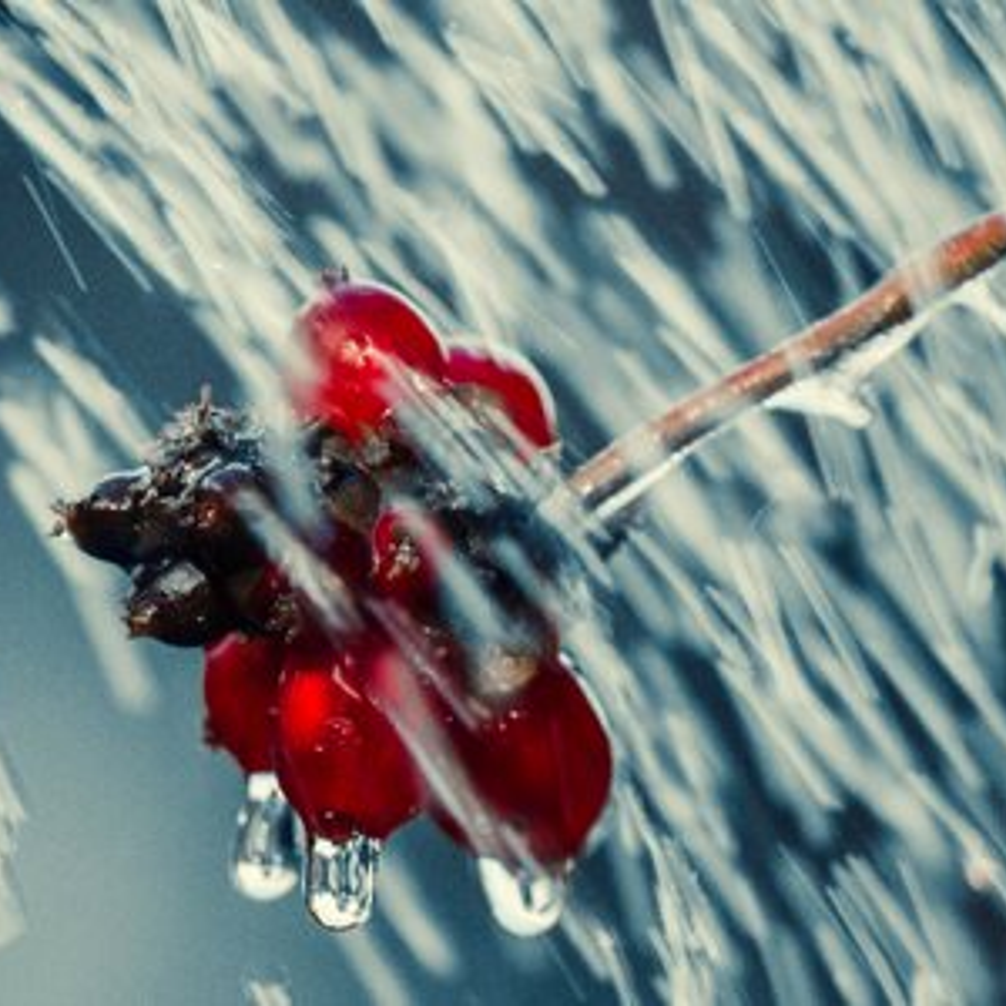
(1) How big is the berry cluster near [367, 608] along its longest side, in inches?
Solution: 1.2 in
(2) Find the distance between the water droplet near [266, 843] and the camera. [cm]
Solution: 11.4 cm
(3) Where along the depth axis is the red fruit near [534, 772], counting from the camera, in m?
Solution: 0.108 m
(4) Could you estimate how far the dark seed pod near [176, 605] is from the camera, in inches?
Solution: 4.1 in
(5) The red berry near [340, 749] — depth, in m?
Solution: 0.108 m
